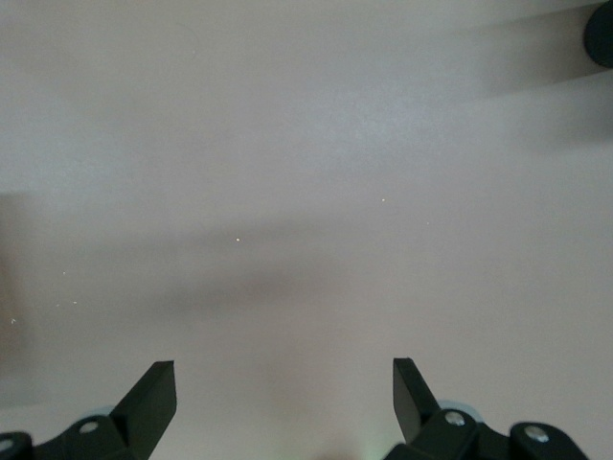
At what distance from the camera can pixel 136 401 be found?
12.1cm

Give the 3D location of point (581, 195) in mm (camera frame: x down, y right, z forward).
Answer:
(-56, 433, 582)

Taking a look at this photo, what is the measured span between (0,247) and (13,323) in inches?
5.52

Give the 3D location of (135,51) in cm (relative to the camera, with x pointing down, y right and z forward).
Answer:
(-28.1, -27.0, 57.2)

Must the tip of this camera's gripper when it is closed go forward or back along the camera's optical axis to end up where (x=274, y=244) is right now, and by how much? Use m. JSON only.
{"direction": "forward", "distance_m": 0.454}

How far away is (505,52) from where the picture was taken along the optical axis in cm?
55.1

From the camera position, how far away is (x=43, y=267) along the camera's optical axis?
0.641 m

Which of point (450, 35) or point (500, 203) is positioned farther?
point (500, 203)

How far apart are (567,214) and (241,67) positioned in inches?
22.27

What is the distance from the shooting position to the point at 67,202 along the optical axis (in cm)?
61.8

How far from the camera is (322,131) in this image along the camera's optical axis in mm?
583

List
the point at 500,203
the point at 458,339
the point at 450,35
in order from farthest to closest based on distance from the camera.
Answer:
the point at 458,339, the point at 500,203, the point at 450,35

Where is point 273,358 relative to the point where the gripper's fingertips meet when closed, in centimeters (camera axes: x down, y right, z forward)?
(16.5, -5.2, 49.1)

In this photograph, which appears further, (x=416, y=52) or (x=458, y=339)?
(x=458, y=339)

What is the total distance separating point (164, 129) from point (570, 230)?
2.212 ft

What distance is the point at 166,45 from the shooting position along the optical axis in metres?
0.569

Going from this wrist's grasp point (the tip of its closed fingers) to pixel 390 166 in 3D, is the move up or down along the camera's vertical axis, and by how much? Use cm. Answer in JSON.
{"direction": "up", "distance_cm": 16.3}

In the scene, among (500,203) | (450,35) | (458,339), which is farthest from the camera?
(458,339)

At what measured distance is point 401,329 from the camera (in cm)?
63.5

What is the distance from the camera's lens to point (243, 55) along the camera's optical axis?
56.8 centimetres

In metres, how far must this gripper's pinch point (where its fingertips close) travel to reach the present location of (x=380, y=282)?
0.477

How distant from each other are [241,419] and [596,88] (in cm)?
80.0

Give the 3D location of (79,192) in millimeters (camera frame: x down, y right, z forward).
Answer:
(-66, -383, 615)

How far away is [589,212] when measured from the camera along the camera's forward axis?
586 millimetres

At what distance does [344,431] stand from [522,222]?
479 millimetres

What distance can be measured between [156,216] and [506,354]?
25.24 inches
